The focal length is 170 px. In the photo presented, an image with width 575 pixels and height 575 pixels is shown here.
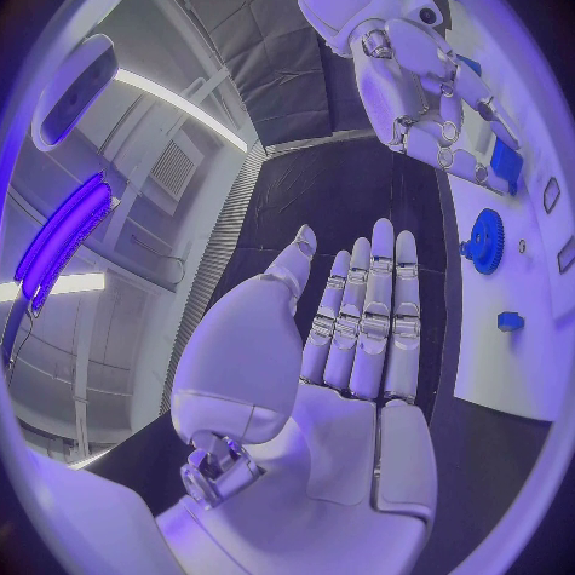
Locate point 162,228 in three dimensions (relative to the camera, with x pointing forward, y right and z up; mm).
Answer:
(1710, -1595, 606)

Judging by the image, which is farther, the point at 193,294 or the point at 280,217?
the point at 193,294

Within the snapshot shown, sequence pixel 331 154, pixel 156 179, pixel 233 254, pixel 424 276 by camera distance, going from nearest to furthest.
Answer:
pixel 424 276 → pixel 331 154 → pixel 233 254 → pixel 156 179

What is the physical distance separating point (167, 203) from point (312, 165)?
5.994ft

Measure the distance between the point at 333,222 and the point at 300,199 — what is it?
0.930ft

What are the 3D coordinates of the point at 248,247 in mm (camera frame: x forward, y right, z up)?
(1159, -280, 232)

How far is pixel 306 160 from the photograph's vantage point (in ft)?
3.54

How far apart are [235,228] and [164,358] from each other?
58.95 inches

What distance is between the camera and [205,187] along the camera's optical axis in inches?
74.55

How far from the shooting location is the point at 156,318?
1.73m

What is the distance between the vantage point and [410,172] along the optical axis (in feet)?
2.25

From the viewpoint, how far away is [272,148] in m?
1.34

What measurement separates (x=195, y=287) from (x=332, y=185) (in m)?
1.48

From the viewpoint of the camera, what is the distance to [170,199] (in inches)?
66.11

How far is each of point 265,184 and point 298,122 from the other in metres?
0.47

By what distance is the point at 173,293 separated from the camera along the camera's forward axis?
1.82 meters

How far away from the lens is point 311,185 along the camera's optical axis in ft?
3.25

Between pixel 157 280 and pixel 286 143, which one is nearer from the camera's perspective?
pixel 286 143

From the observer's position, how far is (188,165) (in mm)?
1721

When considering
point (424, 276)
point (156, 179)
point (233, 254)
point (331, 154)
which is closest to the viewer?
point (424, 276)

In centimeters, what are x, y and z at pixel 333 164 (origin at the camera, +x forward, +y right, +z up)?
(95.2, 30.3, 65.5)

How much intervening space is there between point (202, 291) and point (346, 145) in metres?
1.57

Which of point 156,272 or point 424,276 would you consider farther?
point 156,272
